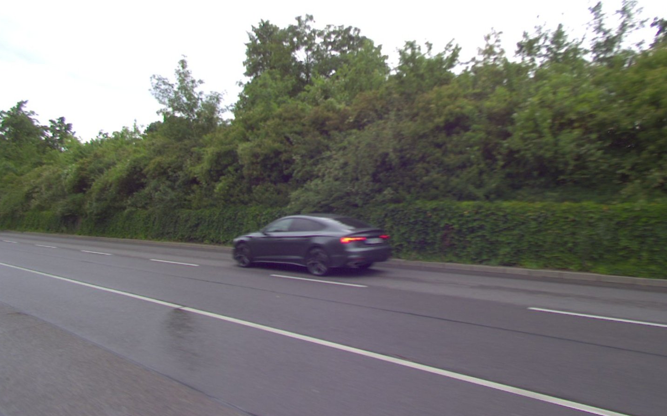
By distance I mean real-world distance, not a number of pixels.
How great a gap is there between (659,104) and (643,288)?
420 centimetres

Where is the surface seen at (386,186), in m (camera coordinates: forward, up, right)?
(14.45, 0.66, 1.65)

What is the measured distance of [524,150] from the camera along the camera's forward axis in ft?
37.1

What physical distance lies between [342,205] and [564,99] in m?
6.77

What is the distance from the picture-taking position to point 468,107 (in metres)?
12.6

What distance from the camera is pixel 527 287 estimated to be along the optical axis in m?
8.76

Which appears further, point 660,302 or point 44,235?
point 44,235

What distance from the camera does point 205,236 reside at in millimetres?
19673

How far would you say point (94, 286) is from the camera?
9.81 metres

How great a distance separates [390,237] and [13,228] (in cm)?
4086

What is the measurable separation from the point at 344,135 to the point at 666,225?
9896 mm

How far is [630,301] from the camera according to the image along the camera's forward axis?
24.0ft

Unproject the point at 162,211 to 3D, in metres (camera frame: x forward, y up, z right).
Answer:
(23.91, -0.15, -8.73)

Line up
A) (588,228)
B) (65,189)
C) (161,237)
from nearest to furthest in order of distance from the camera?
(588,228)
(161,237)
(65,189)

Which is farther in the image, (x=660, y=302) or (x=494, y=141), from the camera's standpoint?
(x=494, y=141)

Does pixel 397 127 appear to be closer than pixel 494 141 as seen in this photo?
No

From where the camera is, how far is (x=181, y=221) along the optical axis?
21.3 m

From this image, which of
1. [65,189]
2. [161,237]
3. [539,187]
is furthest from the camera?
[65,189]

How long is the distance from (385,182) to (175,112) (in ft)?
49.5

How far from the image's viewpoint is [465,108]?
43.3 feet

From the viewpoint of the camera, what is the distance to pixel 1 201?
157ft

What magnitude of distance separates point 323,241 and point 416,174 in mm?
4372

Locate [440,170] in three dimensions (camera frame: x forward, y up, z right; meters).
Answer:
(12.85, 1.01, 2.99)
